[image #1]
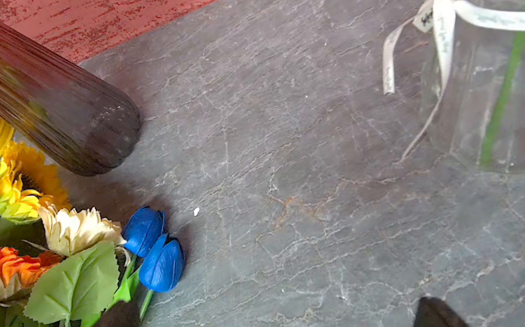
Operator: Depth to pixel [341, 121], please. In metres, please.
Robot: 0.331
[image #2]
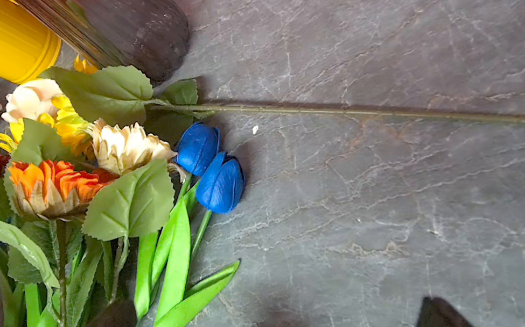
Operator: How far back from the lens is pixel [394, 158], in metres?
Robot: 0.247
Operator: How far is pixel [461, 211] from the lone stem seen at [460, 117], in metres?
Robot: 0.057
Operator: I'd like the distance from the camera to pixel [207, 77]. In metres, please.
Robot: 0.354
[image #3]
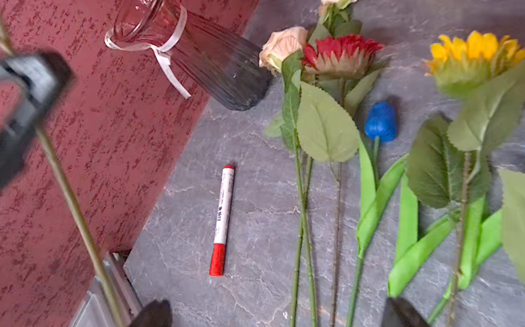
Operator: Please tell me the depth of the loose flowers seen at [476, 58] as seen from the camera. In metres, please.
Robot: 0.296
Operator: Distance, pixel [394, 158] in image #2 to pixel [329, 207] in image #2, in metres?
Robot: 0.055
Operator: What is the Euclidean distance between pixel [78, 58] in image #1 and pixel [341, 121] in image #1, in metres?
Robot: 0.468
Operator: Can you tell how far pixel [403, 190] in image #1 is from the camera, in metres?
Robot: 0.285
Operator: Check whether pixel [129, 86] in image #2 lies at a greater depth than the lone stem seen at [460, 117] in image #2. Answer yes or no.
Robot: yes
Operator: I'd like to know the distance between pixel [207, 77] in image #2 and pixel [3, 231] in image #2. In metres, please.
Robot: 0.201
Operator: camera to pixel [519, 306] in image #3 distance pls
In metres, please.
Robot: 0.291
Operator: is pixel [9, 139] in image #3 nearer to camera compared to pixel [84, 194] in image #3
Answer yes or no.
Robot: yes
